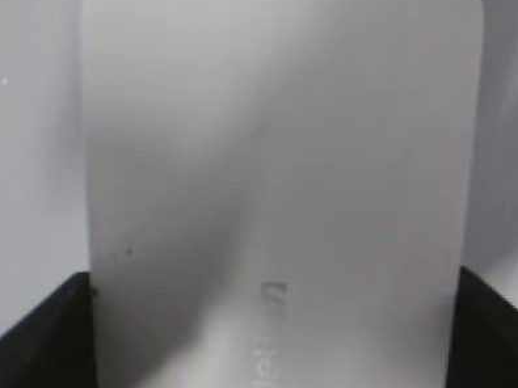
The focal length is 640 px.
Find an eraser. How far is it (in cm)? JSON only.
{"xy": [279, 109], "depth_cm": 9.9}
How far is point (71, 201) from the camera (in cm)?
15.7
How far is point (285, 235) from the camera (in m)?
0.10
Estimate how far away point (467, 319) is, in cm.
10.2
